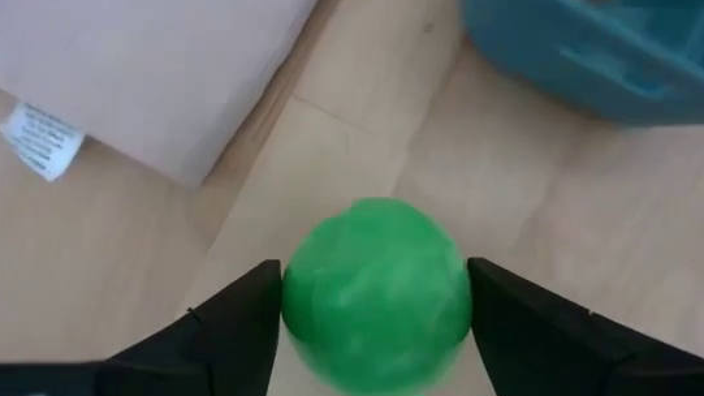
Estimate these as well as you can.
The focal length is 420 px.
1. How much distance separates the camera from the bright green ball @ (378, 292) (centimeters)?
7.9
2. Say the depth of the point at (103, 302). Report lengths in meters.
0.134
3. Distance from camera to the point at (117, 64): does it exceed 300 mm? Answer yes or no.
No
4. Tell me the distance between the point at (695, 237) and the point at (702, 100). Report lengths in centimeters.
7.1
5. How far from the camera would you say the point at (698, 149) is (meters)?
0.147
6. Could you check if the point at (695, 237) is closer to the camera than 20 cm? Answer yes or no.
Yes
